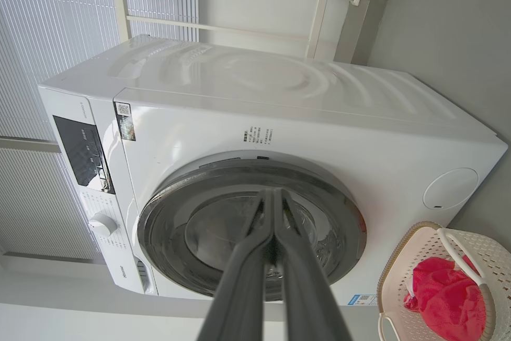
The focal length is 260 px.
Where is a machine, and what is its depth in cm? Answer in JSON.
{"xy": [297, 124], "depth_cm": 40.3}
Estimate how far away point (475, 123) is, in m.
0.451
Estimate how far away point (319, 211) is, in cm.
45.8
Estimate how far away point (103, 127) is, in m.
0.387
